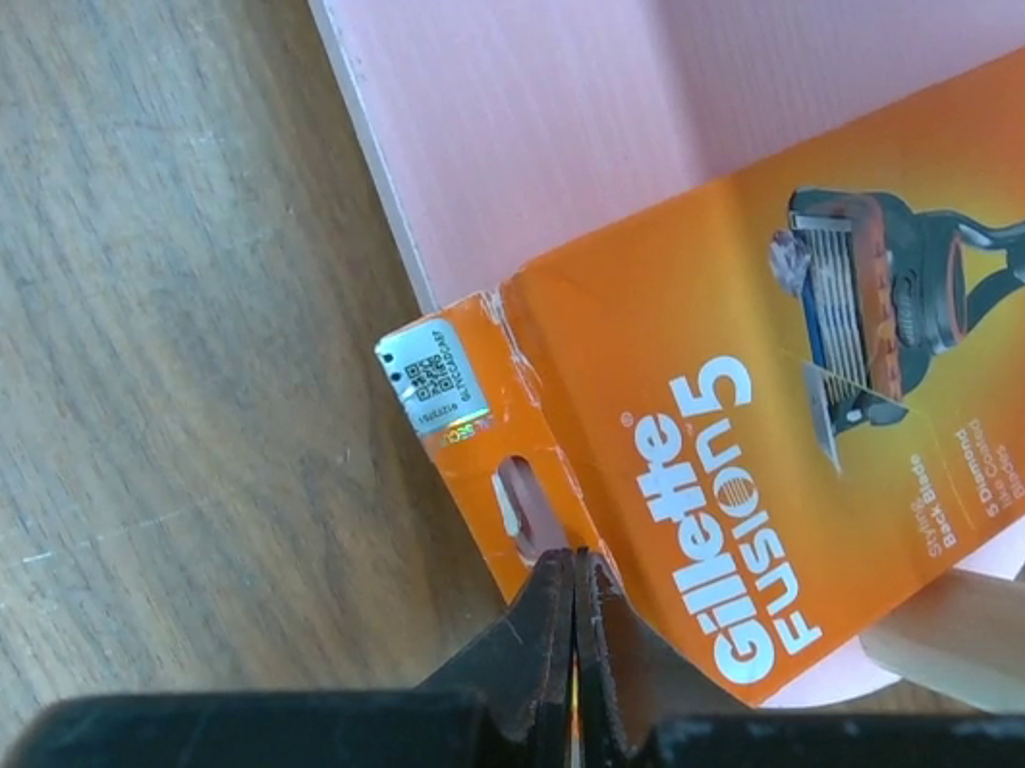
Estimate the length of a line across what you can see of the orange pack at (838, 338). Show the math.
Real span ≈ 9.7 cm
Opposite edges: (755, 166), (948, 566)
Span in pixels = √((948 − 755)² + (566 − 166)²) = 444 px
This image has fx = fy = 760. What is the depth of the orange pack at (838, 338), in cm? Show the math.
Depth = focal length × real span ÷ span in pixels = 760 × 9.7 ÷ 444 = 16.6 cm
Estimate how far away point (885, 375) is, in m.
0.16
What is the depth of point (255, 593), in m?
0.17
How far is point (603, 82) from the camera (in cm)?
16.0
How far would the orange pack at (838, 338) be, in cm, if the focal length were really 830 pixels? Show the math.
Depth = focal length × real span ÷ span in pixels = 830 × 9.7 ÷ 444 = 18.1 cm
